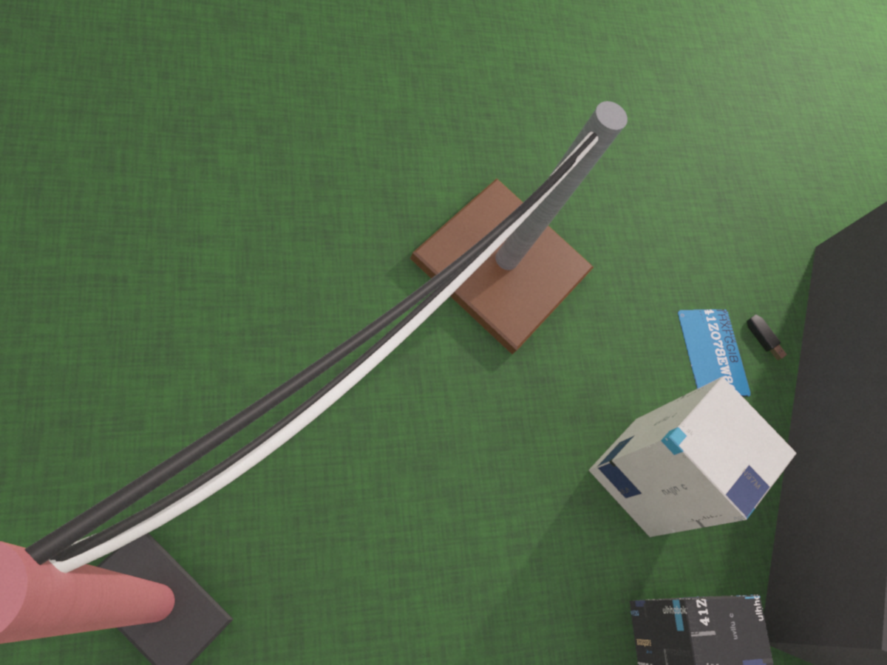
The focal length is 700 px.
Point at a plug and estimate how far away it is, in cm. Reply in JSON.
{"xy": [766, 336], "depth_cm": 65.6}
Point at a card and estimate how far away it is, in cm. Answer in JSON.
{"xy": [712, 348], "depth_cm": 64.8}
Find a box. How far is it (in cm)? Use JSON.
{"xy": [694, 462], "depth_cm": 46.0}
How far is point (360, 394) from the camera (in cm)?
55.0
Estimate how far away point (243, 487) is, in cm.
50.3
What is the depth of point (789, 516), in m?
0.589
